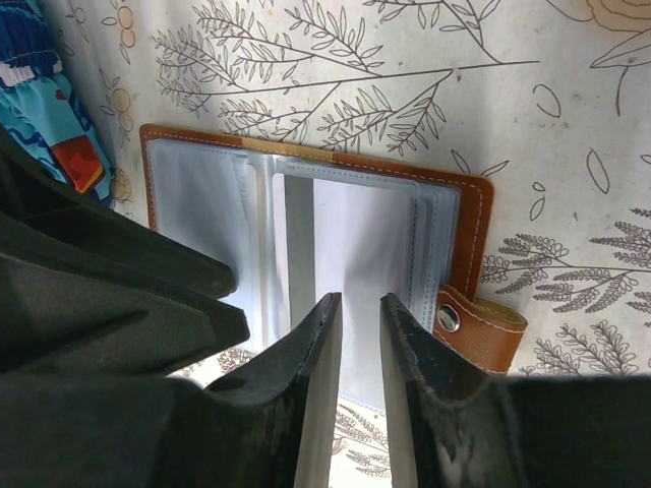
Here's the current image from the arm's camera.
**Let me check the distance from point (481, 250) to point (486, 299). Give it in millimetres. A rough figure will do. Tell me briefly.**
I get 18 mm.

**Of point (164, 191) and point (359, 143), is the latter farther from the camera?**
no

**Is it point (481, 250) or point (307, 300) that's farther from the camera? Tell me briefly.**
Point (307, 300), I'd say.

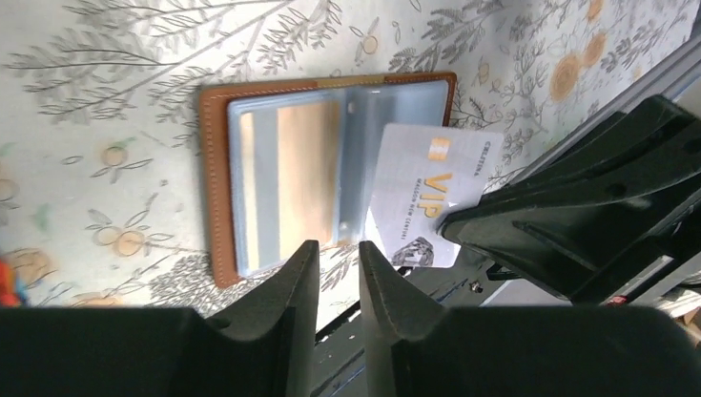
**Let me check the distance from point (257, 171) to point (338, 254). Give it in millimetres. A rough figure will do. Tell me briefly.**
I get 95 mm.

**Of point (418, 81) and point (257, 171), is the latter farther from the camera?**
no

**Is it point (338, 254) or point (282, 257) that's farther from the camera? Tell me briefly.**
Point (338, 254), I'd say.

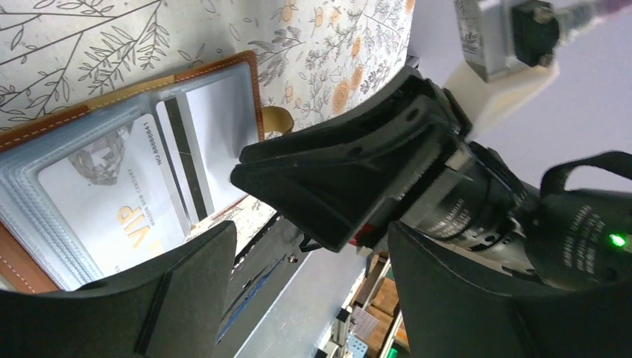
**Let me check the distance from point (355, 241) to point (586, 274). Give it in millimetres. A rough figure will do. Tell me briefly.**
I get 112 mm.

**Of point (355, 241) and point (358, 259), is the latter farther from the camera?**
yes

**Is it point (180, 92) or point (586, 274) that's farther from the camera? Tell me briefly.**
Point (180, 92), I'd say.

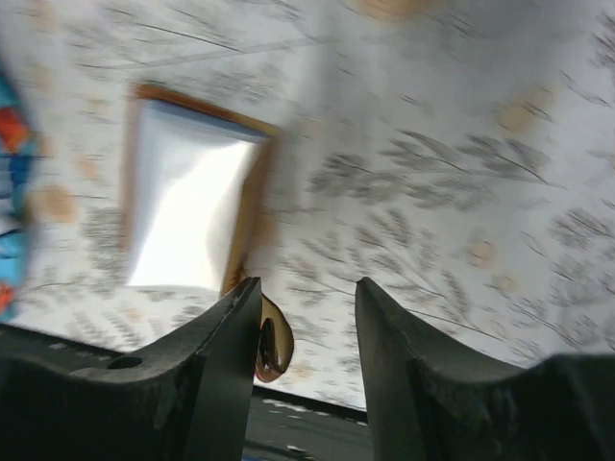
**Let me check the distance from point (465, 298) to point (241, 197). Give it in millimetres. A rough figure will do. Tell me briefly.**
I get 125 mm.

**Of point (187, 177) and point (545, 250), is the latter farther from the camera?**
no

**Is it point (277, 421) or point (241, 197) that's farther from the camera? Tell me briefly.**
Point (277, 421), I'd say.

